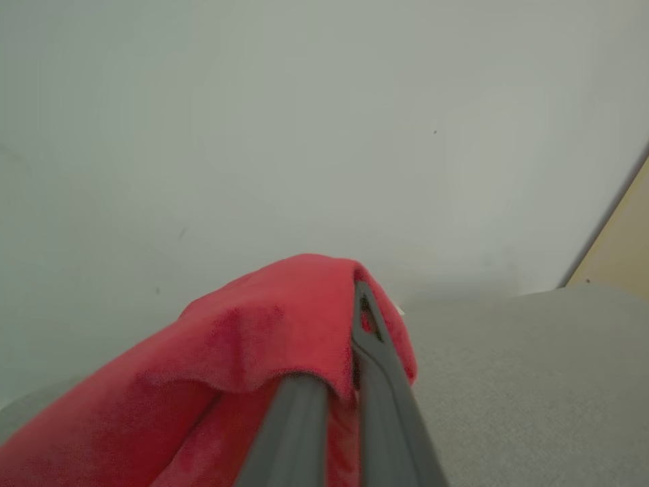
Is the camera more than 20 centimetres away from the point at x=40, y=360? yes
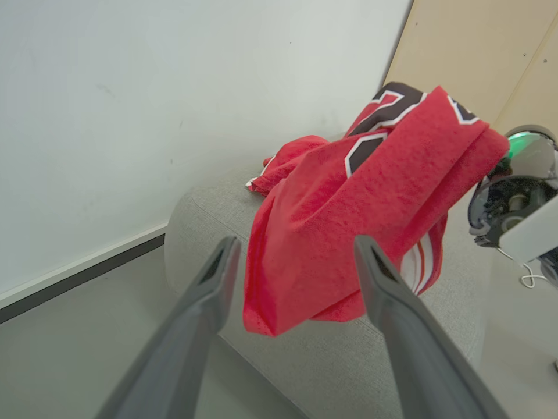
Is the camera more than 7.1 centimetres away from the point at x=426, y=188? yes
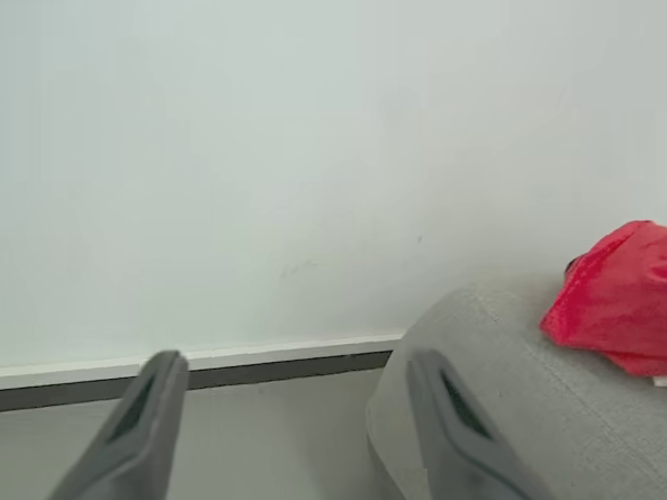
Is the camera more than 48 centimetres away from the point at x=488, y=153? yes
